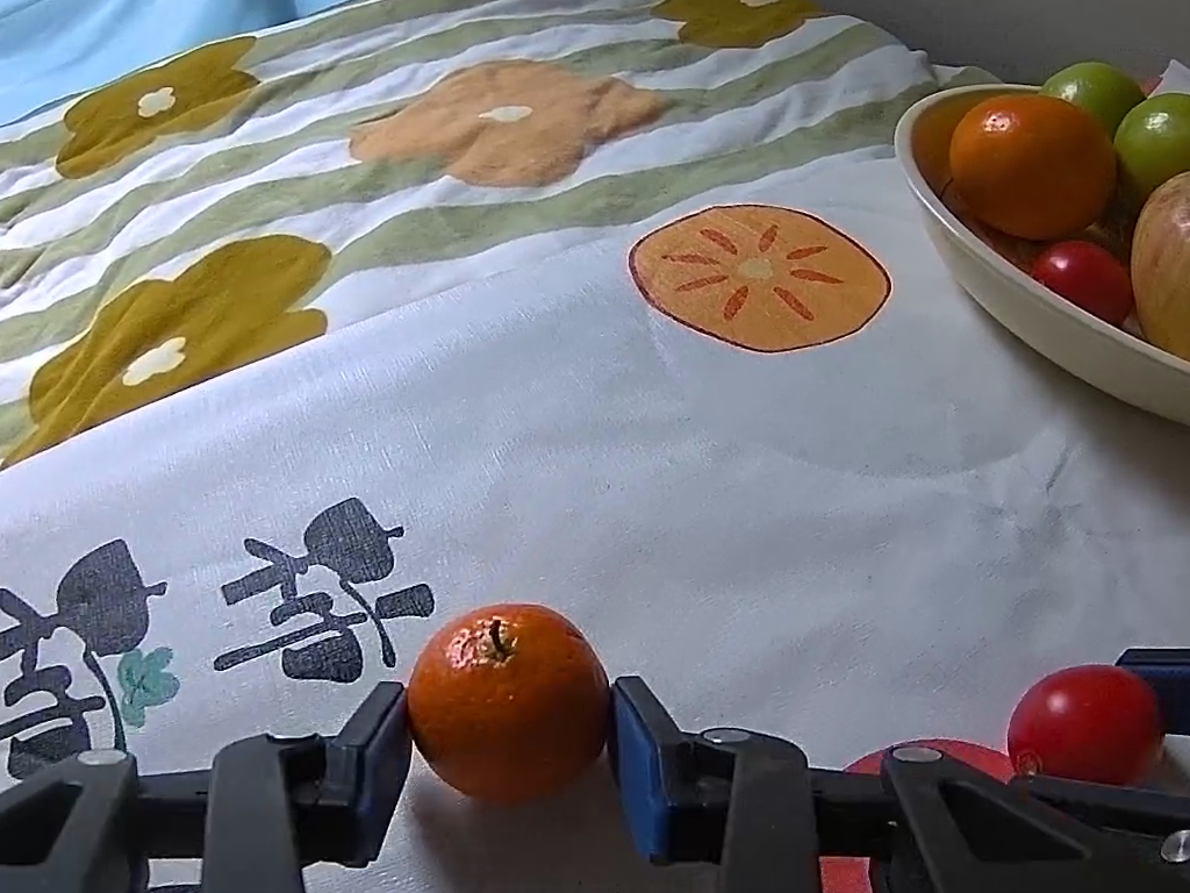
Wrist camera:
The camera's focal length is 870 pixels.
Query: Can you estimate how wide the small mandarin actually is? Report lengths in cm. Number only.
Result: 3.4
Query: closest to cam between the small mandarin and the white woven bedsheet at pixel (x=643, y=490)?
Result: small mandarin
Query: The white woven bedsheet to the small mandarin at pixel (x=506, y=698), how far? Report lengths in cm. Number only.
Result: 8.9
